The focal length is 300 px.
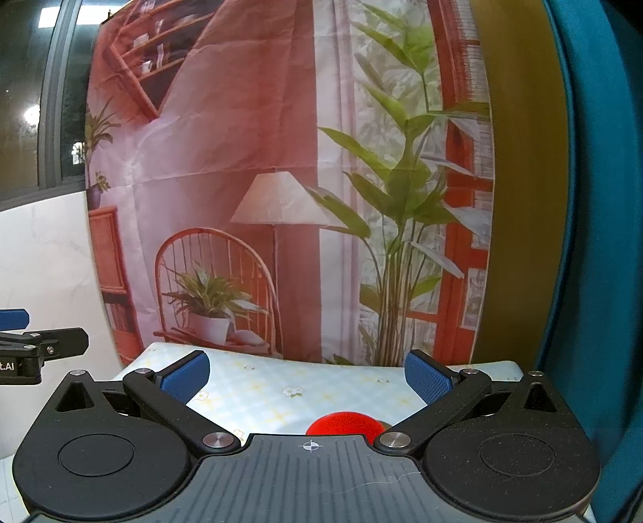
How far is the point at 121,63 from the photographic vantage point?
65.5 centimetres

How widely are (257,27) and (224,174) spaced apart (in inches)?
16.08

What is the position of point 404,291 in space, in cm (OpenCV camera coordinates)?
(21.6, 2.0, 67.7)

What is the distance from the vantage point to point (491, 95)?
0.486m

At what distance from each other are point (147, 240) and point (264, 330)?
0.456 m

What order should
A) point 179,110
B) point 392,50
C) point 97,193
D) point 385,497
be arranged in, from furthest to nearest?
1. point 97,193
2. point 179,110
3. point 392,50
4. point 385,497

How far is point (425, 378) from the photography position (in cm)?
10.5

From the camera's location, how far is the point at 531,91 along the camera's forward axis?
0.451m

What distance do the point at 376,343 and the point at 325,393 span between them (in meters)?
0.206

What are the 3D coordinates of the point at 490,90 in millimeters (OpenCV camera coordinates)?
(404, -430, 482)

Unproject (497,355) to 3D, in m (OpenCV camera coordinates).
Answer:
(0.495, 0.194, 0.670)

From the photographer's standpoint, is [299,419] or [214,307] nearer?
[299,419]

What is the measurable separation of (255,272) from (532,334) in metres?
0.758

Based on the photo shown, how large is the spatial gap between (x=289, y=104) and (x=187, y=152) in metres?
0.302

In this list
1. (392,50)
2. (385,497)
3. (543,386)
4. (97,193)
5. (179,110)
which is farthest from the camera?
(97,193)

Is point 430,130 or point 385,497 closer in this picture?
point 385,497

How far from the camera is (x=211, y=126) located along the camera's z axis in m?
0.661

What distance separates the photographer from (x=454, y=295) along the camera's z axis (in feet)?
2.125

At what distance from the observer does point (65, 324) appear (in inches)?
35.44

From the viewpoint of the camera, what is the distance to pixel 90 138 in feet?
2.526

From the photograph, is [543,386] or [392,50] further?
[392,50]

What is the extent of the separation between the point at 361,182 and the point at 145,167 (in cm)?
62.2

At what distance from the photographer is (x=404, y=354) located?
2.374ft
